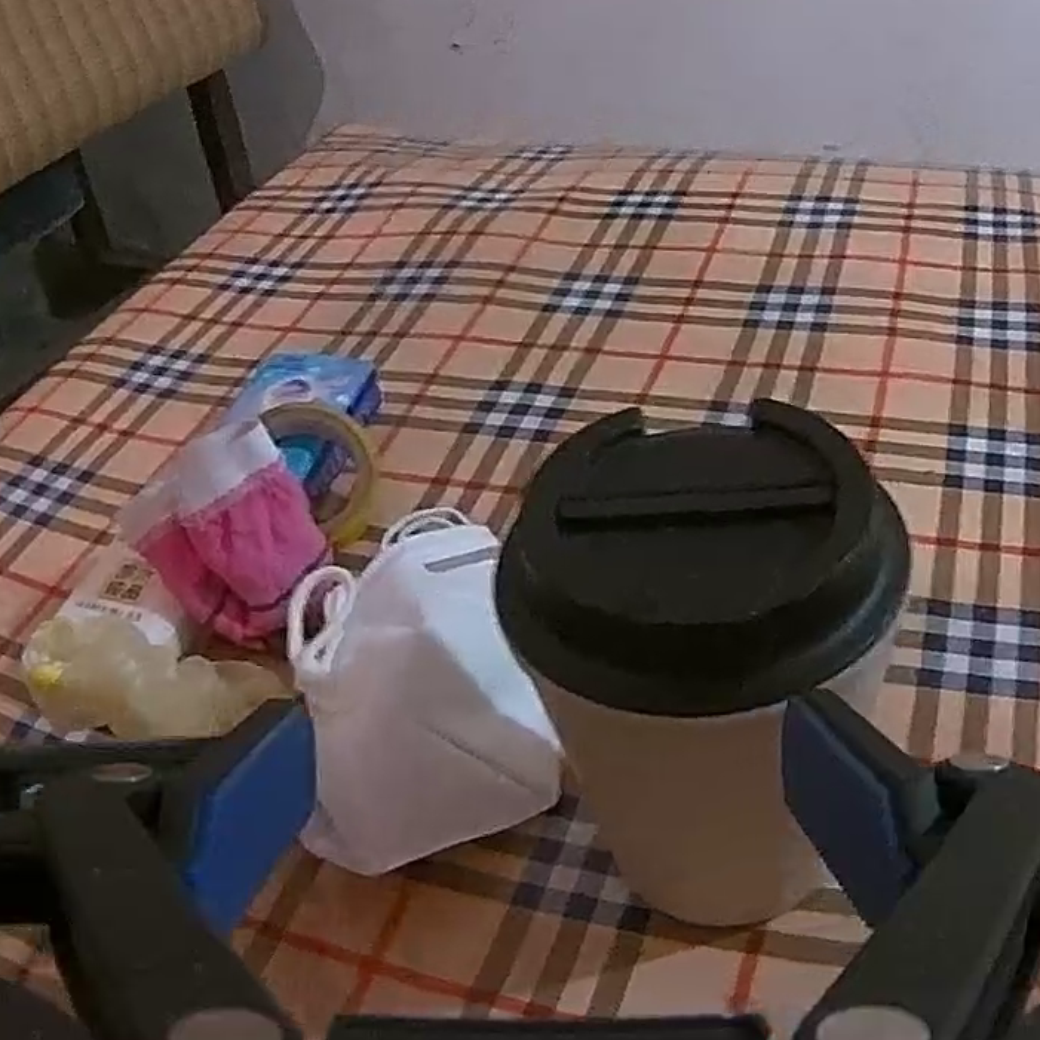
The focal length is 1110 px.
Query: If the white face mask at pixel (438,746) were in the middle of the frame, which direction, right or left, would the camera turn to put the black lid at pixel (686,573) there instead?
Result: right
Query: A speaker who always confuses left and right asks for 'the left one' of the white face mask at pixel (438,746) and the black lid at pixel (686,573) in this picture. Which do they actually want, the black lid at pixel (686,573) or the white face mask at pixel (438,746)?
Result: the black lid
